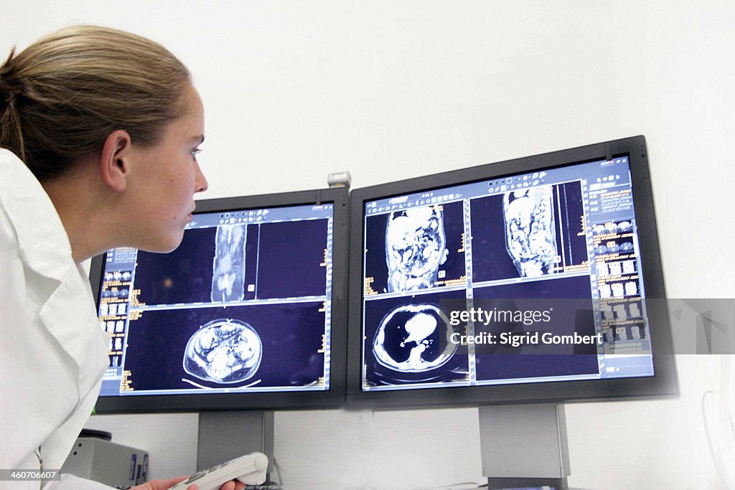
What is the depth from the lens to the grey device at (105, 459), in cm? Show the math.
Edge pixels: (70, 451), (147, 475)
Actual size parallel to the image plane ≈ 14.8 cm
Size in the image = √((147 − 70)² + (475 − 451)²) = 81 px
Focal length ≈ 670 px
Distance = focal length × actual size ÷ size in the image = 670 × 14.8 ÷ 81 = 122.4 cm
